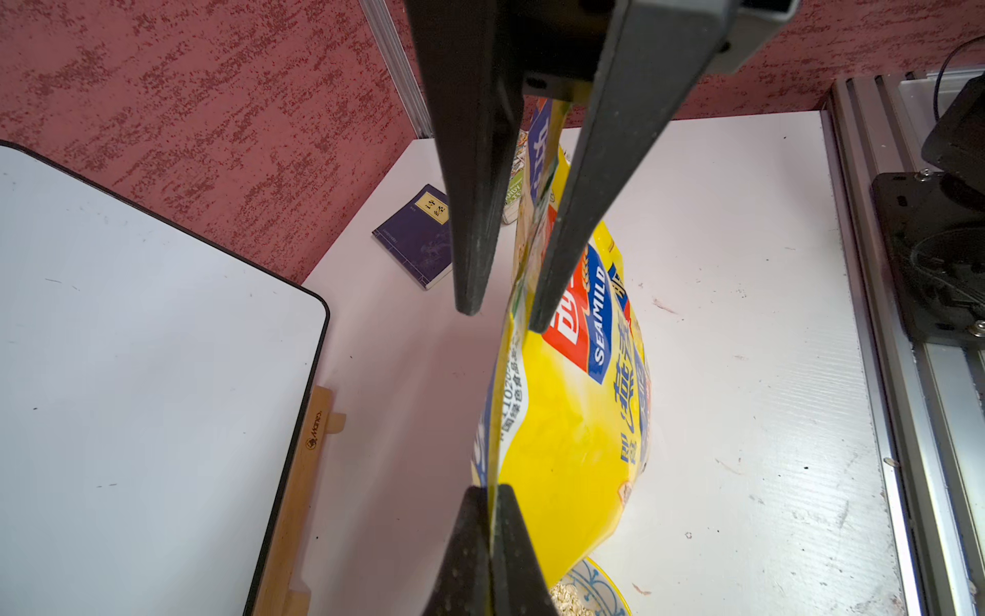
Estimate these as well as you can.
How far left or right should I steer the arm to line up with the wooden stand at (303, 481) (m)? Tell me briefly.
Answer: Something like 0.171m left.
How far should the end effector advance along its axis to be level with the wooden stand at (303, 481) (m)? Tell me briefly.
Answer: Roughly 0.154m ahead of the tips.
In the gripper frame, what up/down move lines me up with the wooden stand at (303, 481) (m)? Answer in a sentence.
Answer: It's 0.192m down.
